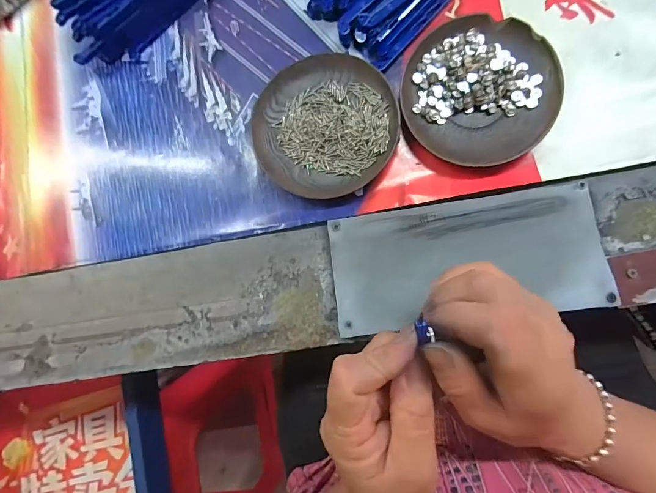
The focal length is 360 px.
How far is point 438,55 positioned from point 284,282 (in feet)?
0.72

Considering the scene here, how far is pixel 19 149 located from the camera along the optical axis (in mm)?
345

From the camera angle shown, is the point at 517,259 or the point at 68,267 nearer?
the point at 517,259

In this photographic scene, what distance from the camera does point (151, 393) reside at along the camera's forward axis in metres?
0.46

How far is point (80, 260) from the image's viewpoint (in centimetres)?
32.6

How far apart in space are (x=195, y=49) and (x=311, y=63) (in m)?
0.11

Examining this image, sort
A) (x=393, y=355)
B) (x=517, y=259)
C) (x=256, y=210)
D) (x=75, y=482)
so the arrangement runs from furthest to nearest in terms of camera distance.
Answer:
(x=75, y=482) → (x=256, y=210) → (x=517, y=259) → (x=393, y=355)

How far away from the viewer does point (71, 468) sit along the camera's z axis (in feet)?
1.63

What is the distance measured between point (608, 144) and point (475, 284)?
0.19 meters

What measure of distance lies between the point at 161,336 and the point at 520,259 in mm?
297

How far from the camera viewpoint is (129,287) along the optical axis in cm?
32.1

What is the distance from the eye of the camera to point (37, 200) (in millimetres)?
335

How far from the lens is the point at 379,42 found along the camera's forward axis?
0.29m

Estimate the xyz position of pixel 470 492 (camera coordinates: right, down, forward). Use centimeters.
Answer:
(9.5, 16.3, 23.9)

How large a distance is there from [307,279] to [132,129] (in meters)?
0.21

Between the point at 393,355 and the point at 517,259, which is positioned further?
the point at 517,259

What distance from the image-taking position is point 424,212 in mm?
281

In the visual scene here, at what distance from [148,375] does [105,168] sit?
269 mm

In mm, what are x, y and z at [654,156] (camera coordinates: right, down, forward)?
(239, -66, 264)

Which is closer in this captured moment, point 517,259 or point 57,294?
point 517,259

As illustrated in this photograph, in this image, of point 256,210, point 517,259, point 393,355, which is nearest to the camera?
point 393,355

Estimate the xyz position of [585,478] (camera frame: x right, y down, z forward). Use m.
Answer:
(0.166, 0.149, 0.232)

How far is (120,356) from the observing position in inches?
12.51
